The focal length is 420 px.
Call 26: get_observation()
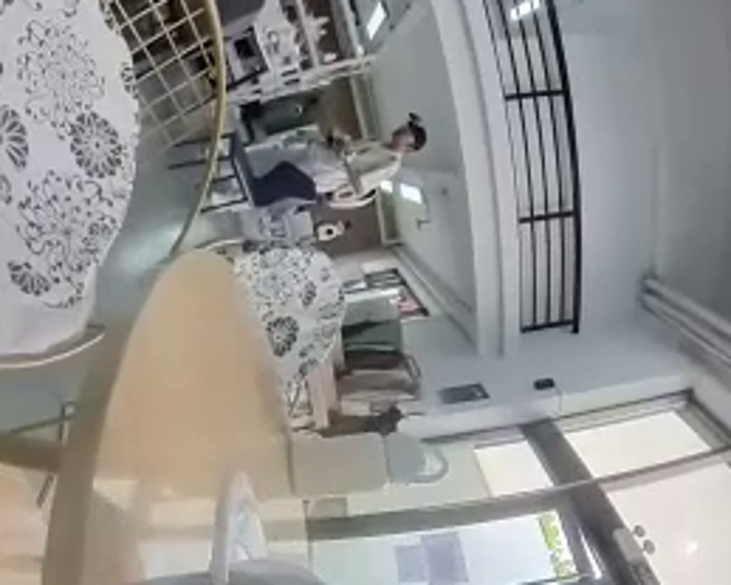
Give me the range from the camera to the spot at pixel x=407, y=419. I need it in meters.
about 3.77 m
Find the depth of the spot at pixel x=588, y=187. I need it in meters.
about 4.59 m
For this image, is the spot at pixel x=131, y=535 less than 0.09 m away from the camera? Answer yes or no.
no
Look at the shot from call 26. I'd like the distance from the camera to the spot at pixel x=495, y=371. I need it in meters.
about 4.32 m
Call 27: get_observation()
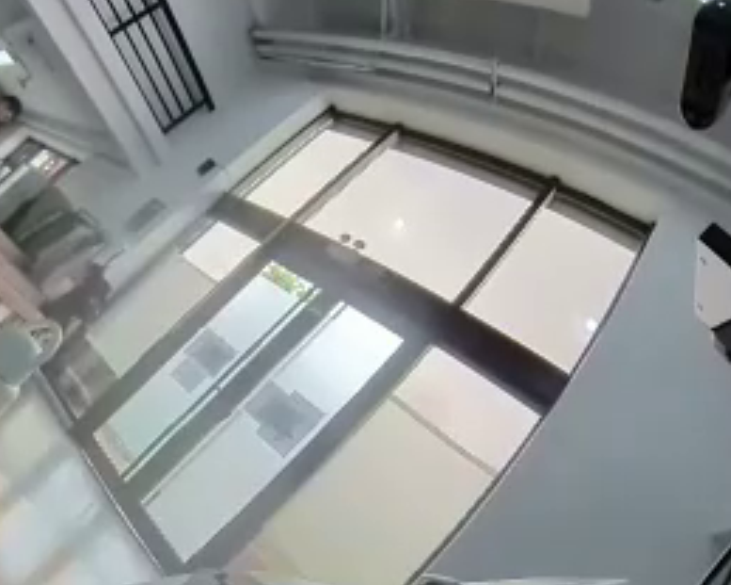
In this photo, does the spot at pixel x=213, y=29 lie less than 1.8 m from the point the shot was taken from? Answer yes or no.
no
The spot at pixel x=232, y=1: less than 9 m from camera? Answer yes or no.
yes
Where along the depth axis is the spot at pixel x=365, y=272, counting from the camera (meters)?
about 3.40 m
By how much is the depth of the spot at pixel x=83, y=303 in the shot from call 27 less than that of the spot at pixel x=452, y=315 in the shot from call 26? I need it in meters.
2.31 m
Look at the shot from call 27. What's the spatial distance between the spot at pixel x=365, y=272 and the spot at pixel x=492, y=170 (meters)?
about 1.61 m
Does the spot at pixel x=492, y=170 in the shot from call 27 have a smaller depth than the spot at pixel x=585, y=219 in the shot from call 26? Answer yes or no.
yes
